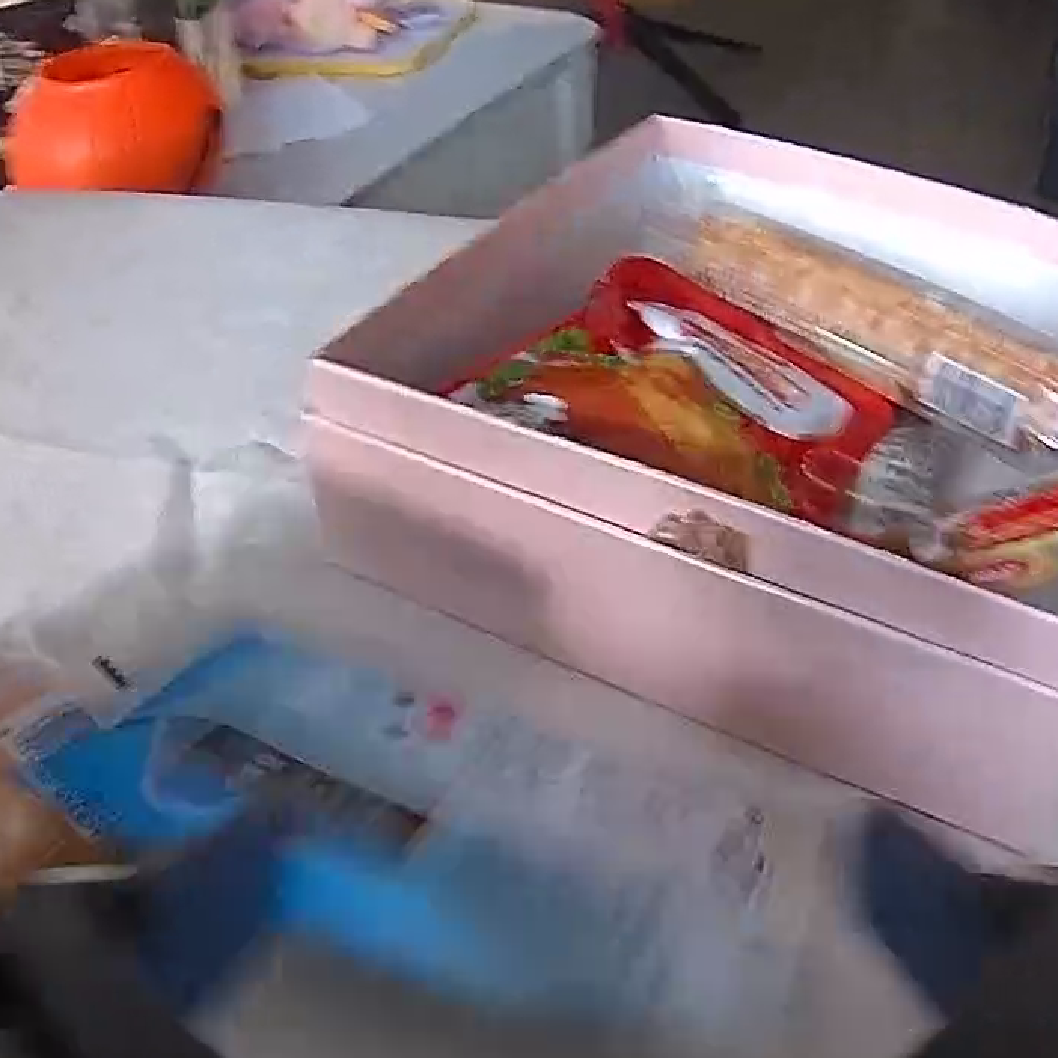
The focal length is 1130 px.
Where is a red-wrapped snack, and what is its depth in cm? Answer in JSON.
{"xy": [660, 374], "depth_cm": 29.7}
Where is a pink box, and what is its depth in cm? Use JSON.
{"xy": [903, 680], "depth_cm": 22.3}
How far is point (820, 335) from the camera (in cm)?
32.6
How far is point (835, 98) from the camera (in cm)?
204.2
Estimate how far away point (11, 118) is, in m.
0.656
